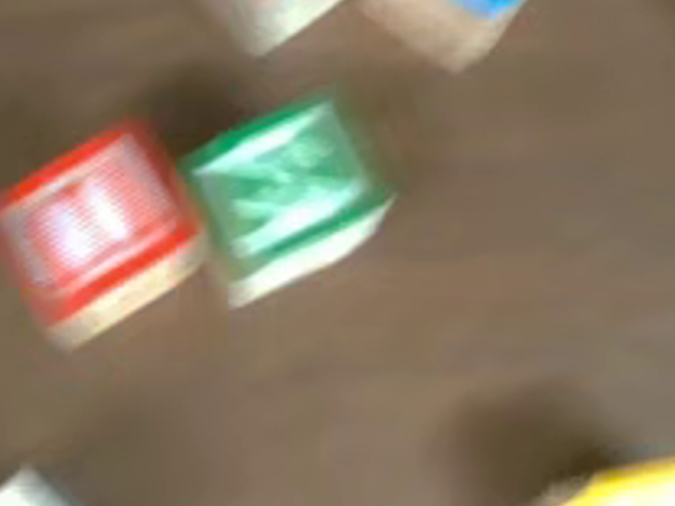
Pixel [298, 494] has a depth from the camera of 246 millimetres.
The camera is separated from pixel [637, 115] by 279 millimetres.
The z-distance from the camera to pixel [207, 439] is 247 millimetres.
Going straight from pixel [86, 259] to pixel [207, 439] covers 53 millimetres.
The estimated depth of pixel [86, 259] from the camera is 225 millimetres.
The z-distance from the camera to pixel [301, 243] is 230 millimetres.
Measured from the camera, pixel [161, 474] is 244 millimetres away.
